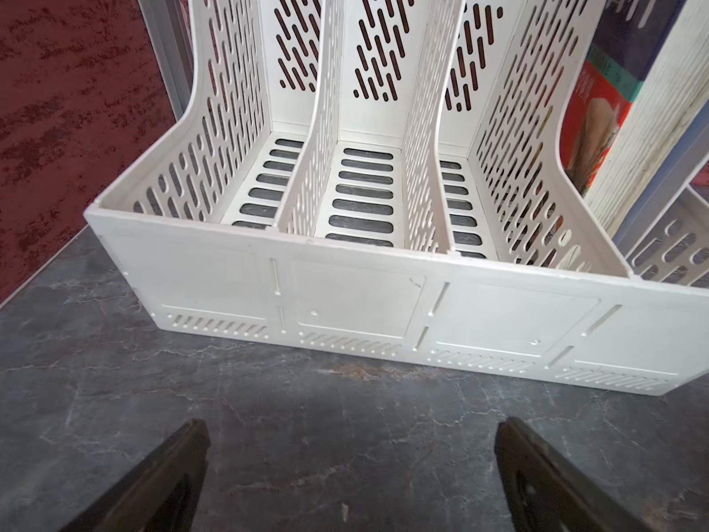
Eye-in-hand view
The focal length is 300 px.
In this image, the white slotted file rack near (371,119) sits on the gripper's right.
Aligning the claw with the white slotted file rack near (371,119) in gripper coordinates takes 2 cm right and 7 cm up.
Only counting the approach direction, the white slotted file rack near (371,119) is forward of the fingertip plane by 31 cm.
